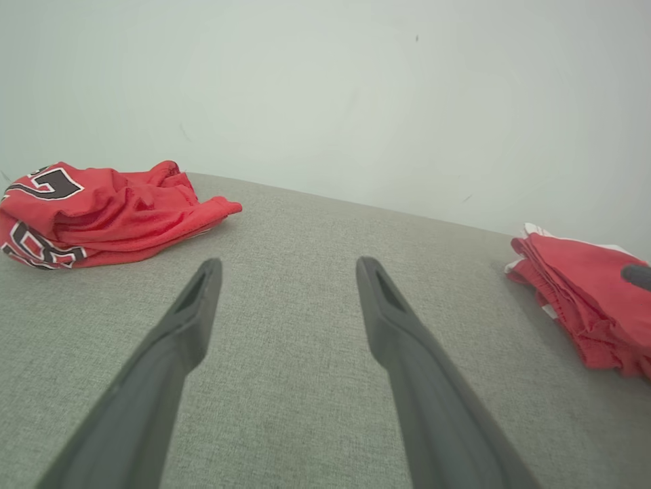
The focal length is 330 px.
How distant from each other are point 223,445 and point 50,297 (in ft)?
0.602

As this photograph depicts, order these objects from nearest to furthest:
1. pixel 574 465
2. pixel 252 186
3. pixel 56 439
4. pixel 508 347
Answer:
pixel 56 439 < pixel 574 465 < pixel 508 347 < pixel 252 186

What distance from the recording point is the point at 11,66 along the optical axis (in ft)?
1.967

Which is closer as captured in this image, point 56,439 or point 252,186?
point 56,439

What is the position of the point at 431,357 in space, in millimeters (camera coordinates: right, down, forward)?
(23, 25, 73)

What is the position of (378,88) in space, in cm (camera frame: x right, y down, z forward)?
(9.2, -27.6, 60.6)

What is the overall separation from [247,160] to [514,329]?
54.8 cm

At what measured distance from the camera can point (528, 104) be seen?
1.995ft

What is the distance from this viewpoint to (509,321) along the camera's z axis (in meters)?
0.309

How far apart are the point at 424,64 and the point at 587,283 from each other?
448 mm

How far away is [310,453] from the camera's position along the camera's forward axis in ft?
0.603

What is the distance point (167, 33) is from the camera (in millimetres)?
575

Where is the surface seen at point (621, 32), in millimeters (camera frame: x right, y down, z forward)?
(469, -336, 557)

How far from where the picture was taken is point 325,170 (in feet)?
2.199

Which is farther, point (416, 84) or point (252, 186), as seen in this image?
point (416, 84)

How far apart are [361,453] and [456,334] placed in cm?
13.4

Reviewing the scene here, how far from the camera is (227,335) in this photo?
0.764 ft

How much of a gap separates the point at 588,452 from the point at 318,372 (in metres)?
0.184

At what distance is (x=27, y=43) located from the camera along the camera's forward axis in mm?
581

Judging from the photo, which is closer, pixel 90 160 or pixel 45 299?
pixel 45 299

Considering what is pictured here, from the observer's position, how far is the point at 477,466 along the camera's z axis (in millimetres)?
54

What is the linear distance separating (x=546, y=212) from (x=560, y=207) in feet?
0.080

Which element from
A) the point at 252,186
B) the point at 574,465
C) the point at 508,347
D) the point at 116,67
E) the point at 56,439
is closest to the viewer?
the point at 56,439
